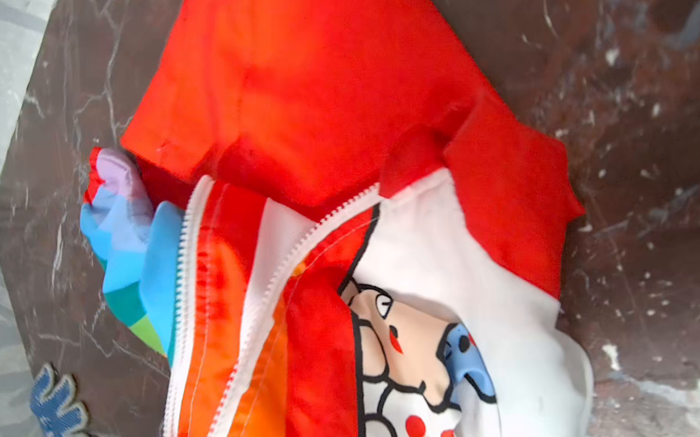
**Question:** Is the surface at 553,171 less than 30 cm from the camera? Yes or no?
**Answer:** Yes

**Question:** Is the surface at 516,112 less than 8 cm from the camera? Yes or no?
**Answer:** No

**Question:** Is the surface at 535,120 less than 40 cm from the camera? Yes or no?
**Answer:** Yes

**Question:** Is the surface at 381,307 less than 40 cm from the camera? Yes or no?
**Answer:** Yes

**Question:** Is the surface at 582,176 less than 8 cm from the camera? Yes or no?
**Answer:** No

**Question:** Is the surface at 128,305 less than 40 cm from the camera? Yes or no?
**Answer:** Yes

